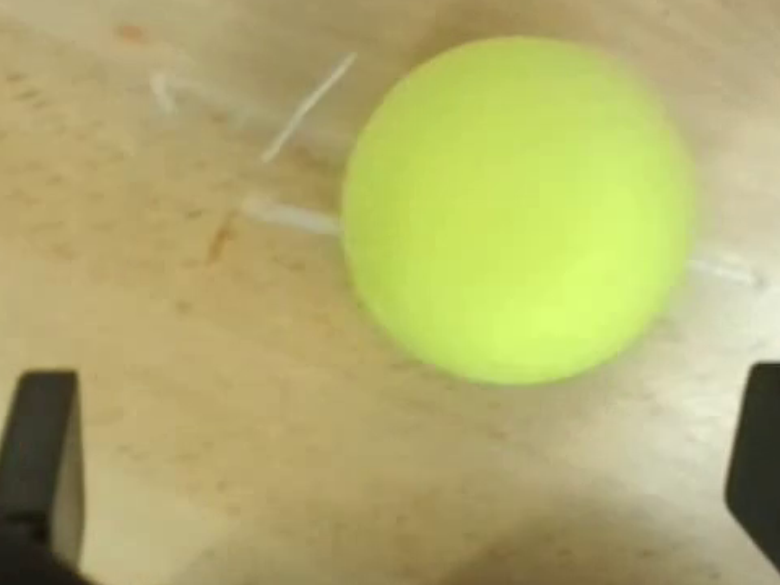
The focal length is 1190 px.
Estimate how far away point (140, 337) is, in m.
0.256
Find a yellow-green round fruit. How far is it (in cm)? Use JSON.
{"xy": [520, 195], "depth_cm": 18.1}
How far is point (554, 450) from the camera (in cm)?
26.3
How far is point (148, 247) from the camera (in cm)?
24.7
